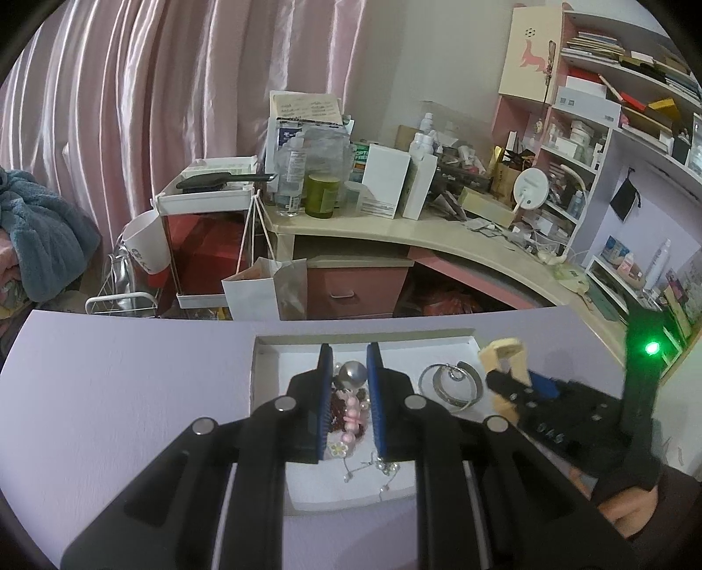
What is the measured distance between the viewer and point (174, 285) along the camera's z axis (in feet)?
1.78

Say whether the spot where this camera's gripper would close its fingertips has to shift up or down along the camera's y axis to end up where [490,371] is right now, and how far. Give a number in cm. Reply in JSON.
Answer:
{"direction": "down", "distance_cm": 3.8}

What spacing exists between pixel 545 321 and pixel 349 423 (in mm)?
462

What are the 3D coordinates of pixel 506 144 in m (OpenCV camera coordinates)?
(0.734, -0.669, 0.979)

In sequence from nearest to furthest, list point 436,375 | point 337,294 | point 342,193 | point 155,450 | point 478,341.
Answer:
point 155,450
point 436,375
point 478,341
point 342,193
point 337,294

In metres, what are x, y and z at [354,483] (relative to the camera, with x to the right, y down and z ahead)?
(0.004, 0.174, 0.192)

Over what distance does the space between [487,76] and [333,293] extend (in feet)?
3.66

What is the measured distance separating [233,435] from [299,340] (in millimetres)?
234

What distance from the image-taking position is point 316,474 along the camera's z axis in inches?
7.63

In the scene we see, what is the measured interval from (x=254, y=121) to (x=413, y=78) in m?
0.58

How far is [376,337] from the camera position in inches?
12.50

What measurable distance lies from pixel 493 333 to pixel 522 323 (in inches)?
3.65

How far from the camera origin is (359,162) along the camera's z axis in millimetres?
646

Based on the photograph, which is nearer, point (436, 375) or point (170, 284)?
point (436, 375)

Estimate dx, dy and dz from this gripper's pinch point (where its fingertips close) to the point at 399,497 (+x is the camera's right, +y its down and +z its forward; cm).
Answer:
(4.4, 15.4, 5.4)

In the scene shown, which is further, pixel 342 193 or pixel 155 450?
pixel 342 193

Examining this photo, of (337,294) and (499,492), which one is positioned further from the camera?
(337,294)

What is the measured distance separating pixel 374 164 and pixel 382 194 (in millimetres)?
86

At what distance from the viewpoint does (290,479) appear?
186mm

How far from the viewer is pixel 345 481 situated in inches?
7.55

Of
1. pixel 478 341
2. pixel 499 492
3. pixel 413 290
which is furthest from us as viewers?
pixel 413 290

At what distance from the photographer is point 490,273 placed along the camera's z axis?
69.9cm

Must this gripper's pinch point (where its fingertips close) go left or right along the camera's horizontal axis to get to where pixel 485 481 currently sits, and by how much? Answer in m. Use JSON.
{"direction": "right", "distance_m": 0.035}

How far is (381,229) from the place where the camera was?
0.65m

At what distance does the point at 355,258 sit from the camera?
690 mm

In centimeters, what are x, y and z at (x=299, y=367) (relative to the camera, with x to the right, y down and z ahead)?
(-5.5, 8.9, 28.5)

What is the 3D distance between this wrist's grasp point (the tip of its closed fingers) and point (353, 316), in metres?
0.68
